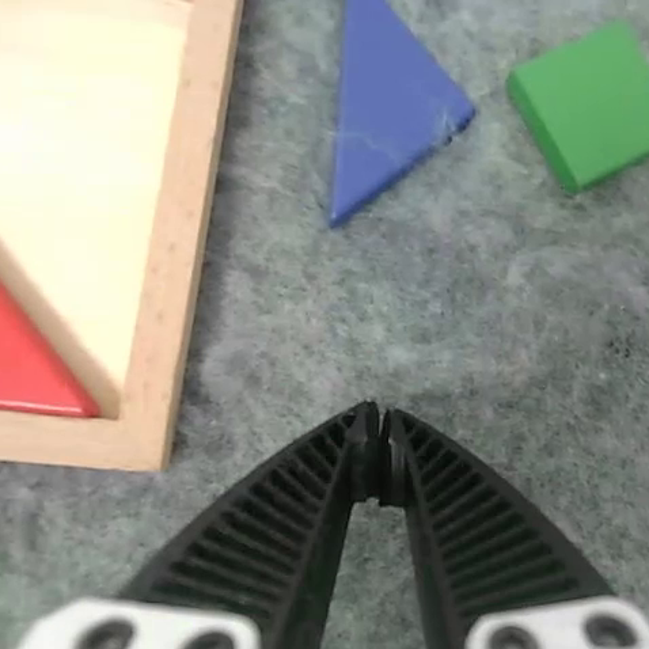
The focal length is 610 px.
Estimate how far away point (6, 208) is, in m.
0.14
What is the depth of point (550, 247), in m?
0.17
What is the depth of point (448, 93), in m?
0.16
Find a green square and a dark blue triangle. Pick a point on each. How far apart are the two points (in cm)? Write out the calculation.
Green square: at (598, 112), depth: about 16.5 cm
Dark blue triangle: at (402, 107), depth: about 15.7 cm
Offset across the image: about 5.2 cm
Depth offset = 16.5 - 15.7 = 0.8 cm
Distance = sqrt(offset across the image^2 + depth offset^2) = sqrt(5.2^2 + 0.8^2) = 5.3 cm
